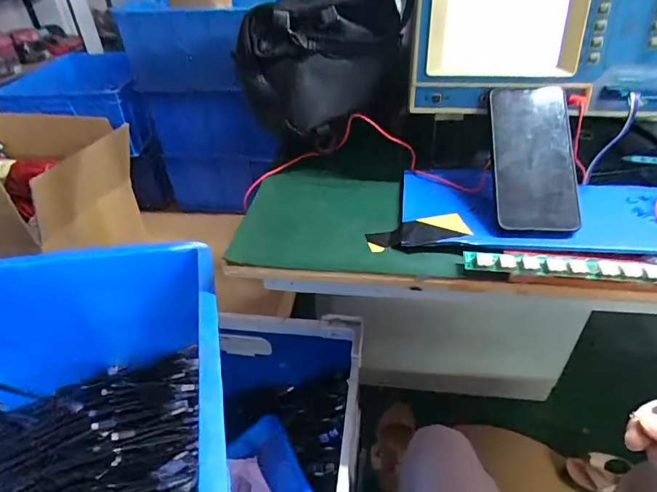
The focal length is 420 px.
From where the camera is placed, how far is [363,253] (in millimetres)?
421

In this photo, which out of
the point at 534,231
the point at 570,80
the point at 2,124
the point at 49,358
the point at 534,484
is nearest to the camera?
the point at 534,231

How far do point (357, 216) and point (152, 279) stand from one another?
0.834 feet

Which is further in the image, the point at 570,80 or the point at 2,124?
the point at 2,124

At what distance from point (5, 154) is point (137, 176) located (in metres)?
0.38

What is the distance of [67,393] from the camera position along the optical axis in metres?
0.52

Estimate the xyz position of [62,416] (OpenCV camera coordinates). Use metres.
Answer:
(-0.313, 0.201, 0.501)

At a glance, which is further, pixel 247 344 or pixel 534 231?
pixel 247 344

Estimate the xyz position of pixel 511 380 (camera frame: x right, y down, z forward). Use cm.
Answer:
(42.5, 31.3, 98.7)

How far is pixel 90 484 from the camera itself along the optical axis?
0.45 meters

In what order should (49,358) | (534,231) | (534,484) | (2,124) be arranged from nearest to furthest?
(534,231), (49,358), (534,484), (2,124)

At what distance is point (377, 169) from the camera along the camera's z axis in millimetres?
569

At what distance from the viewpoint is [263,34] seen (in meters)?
0.50

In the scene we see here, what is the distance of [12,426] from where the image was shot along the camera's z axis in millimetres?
497

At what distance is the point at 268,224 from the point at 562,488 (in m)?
0.88

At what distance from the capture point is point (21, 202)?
1147 millimetres

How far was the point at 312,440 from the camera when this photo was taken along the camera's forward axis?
64.7 centimetres

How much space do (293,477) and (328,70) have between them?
0.53 m

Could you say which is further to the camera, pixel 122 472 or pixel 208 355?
pixel 122 472

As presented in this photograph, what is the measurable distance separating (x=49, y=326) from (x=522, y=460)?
37.12 inches

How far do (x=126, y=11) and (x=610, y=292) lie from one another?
150.0cm

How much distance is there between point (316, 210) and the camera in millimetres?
481

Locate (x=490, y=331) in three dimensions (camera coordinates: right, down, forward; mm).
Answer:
(346, 183, 908)
